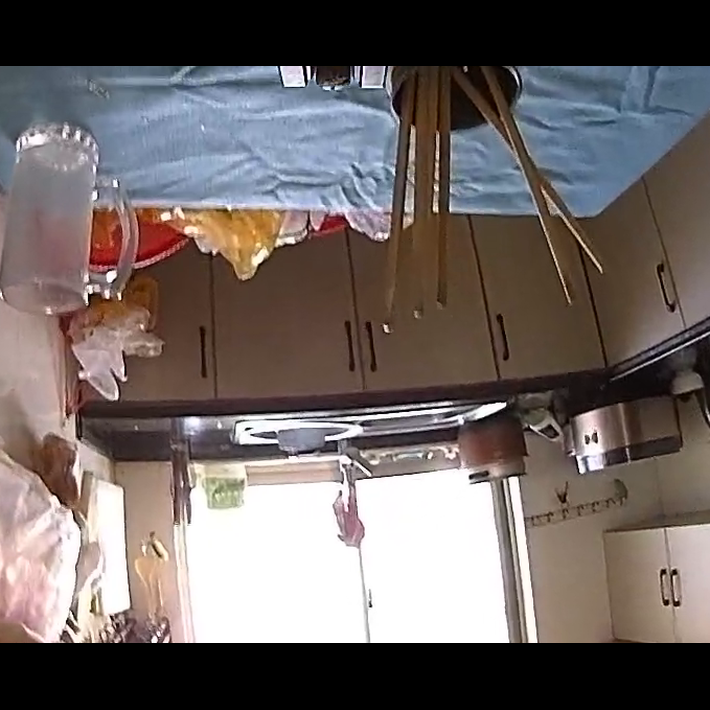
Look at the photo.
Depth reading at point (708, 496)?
2.03 meters
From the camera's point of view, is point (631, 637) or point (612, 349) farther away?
Point (631, 637)
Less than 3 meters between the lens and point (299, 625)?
Yes
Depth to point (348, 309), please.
1.67 meters
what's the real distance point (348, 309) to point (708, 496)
1.48 meters
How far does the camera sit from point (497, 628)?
2.18 meters
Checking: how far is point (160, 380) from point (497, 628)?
1.53 meters
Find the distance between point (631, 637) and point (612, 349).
1.12 meters
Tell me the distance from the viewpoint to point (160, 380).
1.51 meters
